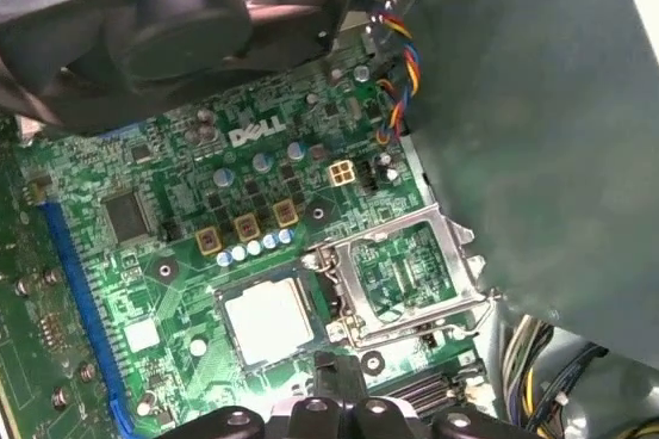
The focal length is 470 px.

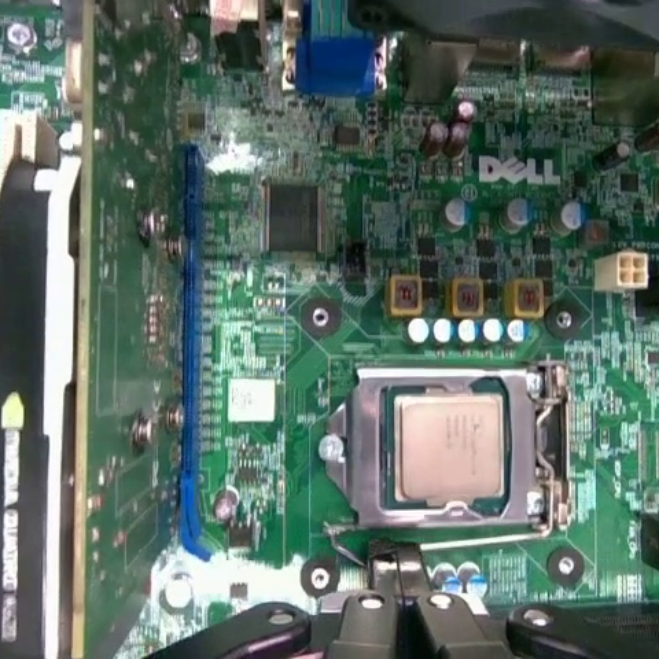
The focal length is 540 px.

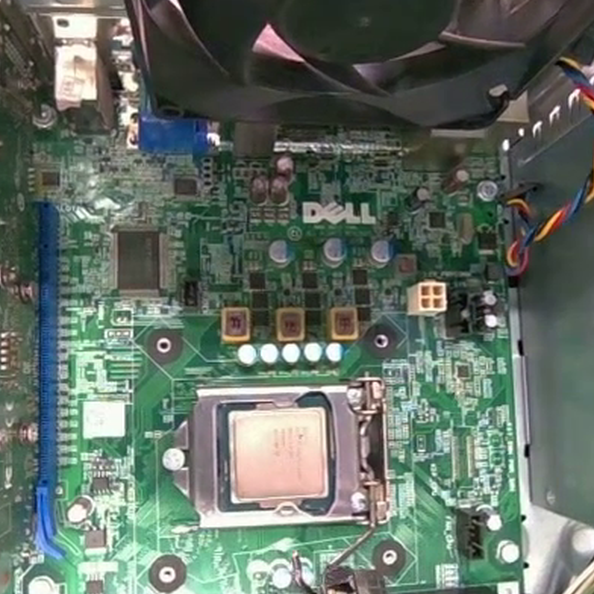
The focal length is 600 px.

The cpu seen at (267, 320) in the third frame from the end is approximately 0.034 metres in width.
